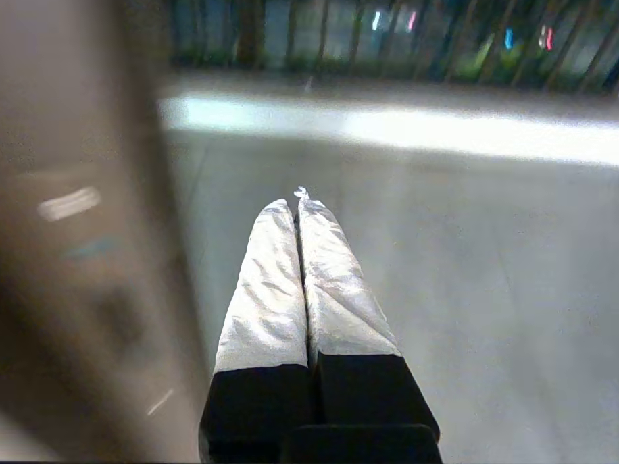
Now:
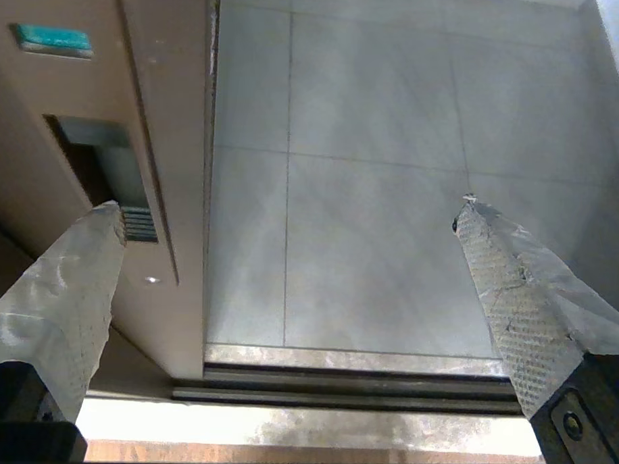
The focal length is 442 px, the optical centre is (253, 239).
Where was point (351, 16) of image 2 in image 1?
[394, 192]
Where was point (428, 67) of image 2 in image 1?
[472, 236]
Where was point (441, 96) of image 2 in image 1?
[488, 263]
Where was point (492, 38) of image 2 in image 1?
[534, 210]
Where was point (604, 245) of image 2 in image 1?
out of view
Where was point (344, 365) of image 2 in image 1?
out of view
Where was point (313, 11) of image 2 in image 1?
[358, 189]
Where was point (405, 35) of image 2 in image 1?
[446, 208]
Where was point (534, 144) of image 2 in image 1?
[597, 312]
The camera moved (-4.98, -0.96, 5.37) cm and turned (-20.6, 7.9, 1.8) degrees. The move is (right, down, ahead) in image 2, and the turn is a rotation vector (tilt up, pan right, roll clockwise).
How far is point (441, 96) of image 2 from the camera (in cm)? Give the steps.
In image 1: (488, 263)
Lens distortion: small
With the camera's turn undone = (488, 263) rotated by (20.6, -7.9, -1.8) degrees = (421, 97)
Parallax in x = 421 - 441 = -20 px
Pixels from centre = 421 - 253 = 168 px
Depth = (focal length * move right - pixels from centre * move ahead) / parallax = (442 * (-4.98) - 168 * 5.37) / (-20) = (-2201.16 - 902.16) / (-20) = -3103.32 / (-20) = 155.2 cm
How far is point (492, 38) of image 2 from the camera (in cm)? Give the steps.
In image 1: (534, 210)
Lens distortion: small
With the camera's turn undone = (534, 210) rotated by (20.6, -7.9, -1.8) degrees = (472, 39)
Parallax in x = 472 - 492 = -20 px
Pixels from centre = 472 - 253 = 219 px
Depth = (focal length * move right - pixels from centre * move ahead) / parallax = (442 * (-4.98) - 219 * 5.37) / (-20) = (-2201.16 - 1176.03) / (-20) = -3377.19 / (-20) = 168.9 cm
